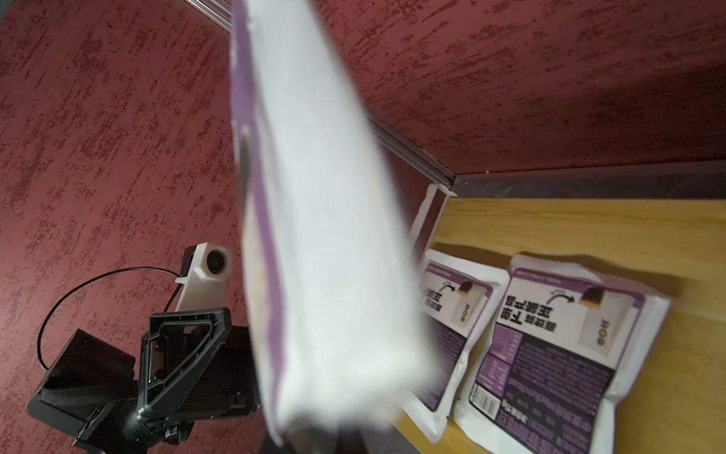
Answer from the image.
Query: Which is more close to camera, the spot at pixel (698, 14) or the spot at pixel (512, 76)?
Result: The spot at pixel (698, 14).
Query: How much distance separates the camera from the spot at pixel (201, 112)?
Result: 684mm.
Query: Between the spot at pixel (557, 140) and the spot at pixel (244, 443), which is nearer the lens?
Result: The spot at pixel (557, 140).
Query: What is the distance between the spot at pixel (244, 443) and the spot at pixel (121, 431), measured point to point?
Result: 539mm.
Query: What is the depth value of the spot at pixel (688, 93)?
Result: 480mm.
